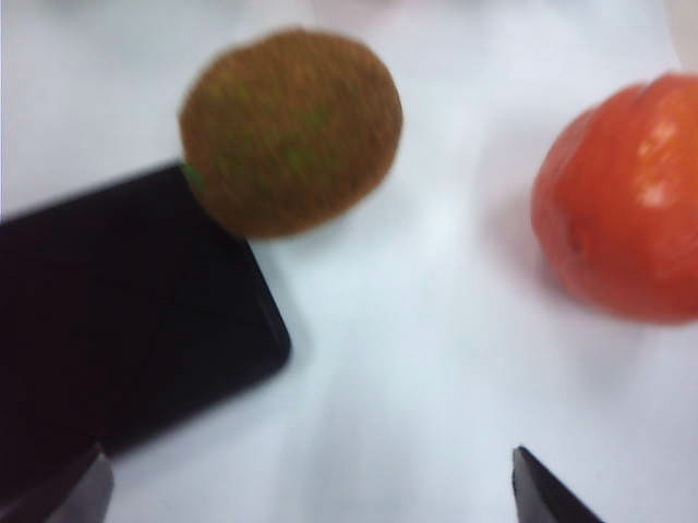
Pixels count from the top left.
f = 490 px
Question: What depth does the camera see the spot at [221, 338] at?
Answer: About 15.5 centimeters

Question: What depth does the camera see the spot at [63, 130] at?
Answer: About 18.2 centimeters

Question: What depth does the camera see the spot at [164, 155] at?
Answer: About 18.4 centimeters

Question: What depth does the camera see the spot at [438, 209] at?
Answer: About 19.2 centimeters

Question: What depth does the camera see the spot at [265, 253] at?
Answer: About 17.7 centimeters

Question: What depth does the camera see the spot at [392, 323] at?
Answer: About 17.5 centimeters

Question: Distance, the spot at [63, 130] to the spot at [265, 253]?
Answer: About 8.7 centimeters

